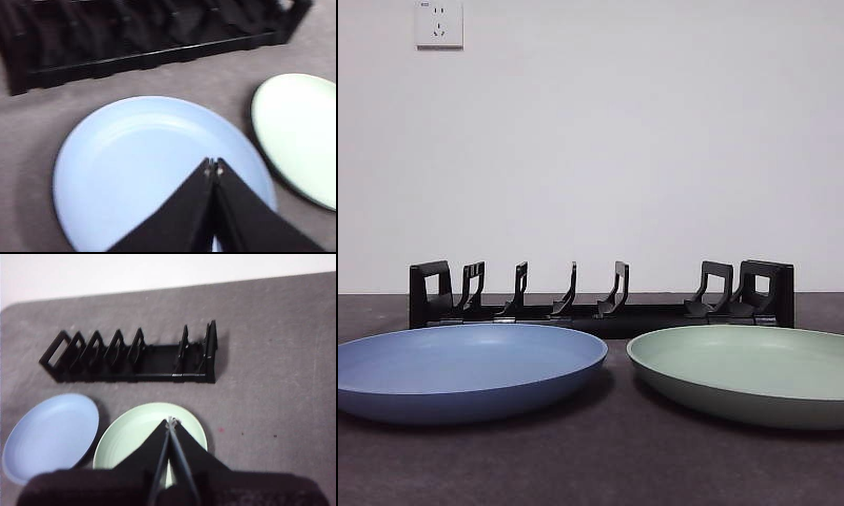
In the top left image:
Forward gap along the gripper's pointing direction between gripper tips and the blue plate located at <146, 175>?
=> 229 millimeters
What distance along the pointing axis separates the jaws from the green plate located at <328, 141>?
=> 353 millimeters
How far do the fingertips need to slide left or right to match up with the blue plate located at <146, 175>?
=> left: 62 millimeters
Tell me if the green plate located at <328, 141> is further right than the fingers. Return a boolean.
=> true
